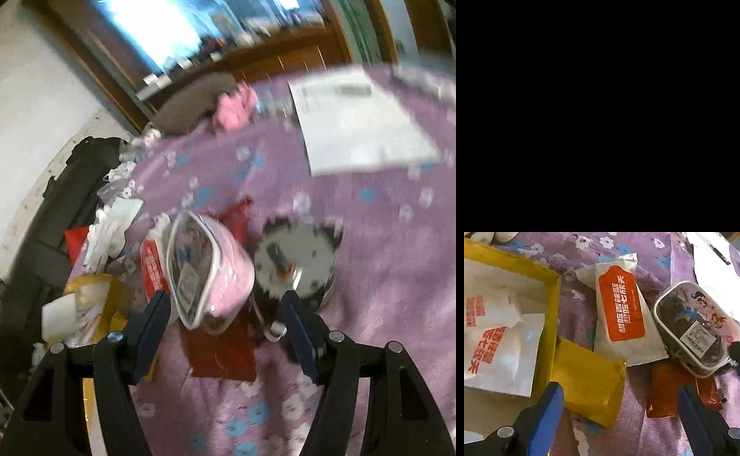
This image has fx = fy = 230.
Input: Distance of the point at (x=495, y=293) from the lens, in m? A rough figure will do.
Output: The camera is 0.19 m from the point at (x=495, y=293).
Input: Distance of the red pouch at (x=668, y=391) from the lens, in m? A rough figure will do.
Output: The camera is 0.22 m from the red pouch at (x=668, y=391).
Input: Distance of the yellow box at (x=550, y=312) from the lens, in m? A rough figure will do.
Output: The camera is 0.18 m from the yellow box at (x=550, y=312).
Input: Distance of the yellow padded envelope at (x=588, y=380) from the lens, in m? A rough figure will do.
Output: The camera is 0.18 m from the yellow padded envelope at (x=588, y=380).
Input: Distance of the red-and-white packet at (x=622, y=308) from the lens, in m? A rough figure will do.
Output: The camera is 0.23 m from the red-and-white packet at (x=622, y=308).
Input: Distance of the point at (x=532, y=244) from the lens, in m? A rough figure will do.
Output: The camera is 0.25 m from the point at (x=532, y=244).
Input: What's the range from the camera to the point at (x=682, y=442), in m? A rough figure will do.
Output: I'd estimate 0.22 m.
